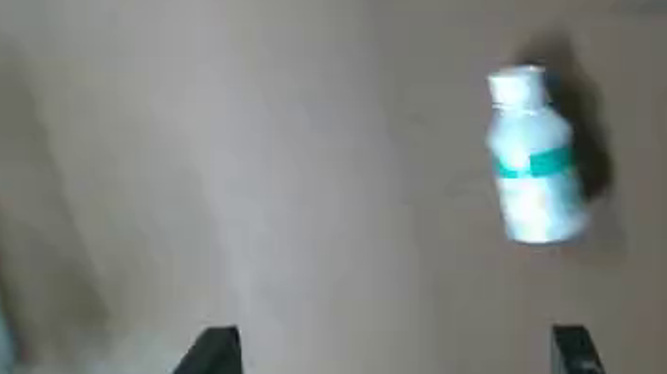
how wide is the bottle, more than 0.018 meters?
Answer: yes
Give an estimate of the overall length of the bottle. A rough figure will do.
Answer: 0.10 meters
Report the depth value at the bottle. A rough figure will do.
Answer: 0.42 meters
